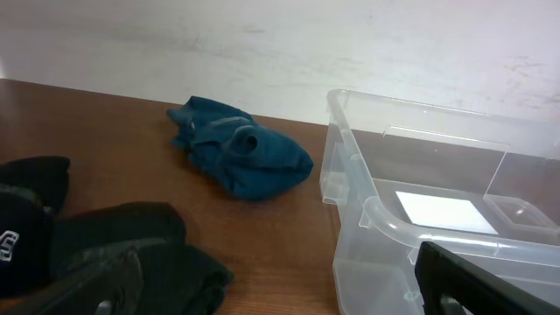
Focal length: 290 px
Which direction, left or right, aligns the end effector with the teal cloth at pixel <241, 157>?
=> left
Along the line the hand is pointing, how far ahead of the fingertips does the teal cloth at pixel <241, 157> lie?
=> 25.1cm
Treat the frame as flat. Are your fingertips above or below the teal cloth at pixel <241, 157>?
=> below
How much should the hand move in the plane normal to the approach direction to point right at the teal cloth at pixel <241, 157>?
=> left 5.1cm and down 8.5cm
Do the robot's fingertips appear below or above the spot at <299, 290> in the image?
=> above
